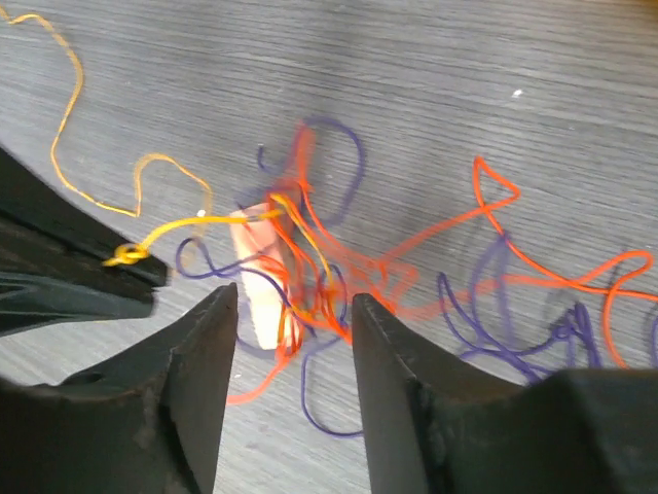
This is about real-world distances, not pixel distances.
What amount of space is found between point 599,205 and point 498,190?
0.039 metres

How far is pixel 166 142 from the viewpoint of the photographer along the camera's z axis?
10.28 inches

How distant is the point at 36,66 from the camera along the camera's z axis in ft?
0.962

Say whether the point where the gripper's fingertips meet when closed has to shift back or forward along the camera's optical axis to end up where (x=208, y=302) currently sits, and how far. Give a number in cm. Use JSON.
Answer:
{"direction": "back", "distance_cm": 2.3}

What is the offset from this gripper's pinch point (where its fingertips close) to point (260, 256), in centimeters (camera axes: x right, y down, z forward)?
(-2.4, -1.2, 8.5)

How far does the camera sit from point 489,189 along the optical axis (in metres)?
0.202

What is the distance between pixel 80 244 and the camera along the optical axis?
113 millimetres

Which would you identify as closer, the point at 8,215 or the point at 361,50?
the point at 8,215

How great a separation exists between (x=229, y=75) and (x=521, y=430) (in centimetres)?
23.9

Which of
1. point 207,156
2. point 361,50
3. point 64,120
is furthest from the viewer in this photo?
point 64,120

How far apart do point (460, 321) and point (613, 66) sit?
0.122 metres

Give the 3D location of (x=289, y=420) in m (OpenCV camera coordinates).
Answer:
(-0.023, 0.098, 0.249)

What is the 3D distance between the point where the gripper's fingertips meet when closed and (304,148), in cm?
10.7

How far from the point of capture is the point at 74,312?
12.9cm

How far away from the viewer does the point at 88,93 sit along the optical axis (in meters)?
0.279

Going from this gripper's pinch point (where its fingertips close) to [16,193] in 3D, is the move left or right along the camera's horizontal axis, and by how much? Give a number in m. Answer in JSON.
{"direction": "left", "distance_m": 0.061}

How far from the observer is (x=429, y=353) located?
0.092 metres

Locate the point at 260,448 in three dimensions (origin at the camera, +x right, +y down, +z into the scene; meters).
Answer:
(-0.040, 0.118, 0.257)

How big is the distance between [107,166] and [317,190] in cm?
14.7

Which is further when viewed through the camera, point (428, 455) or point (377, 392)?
point (377, 392)

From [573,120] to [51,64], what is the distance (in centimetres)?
31.3

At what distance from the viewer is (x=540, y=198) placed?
196 mm

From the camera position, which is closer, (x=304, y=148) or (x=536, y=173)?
(x=536, y=173)

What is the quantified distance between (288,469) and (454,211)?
0.171 metres

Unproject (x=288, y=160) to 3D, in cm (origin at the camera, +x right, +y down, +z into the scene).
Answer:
(-2.2, -4.6, 23.5)

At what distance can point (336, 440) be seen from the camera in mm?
240

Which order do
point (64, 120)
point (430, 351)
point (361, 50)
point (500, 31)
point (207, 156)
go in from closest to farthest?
point (430, 351) < point (500, 31) < point (361, 50) < point (207, 156) < point (64, 120)
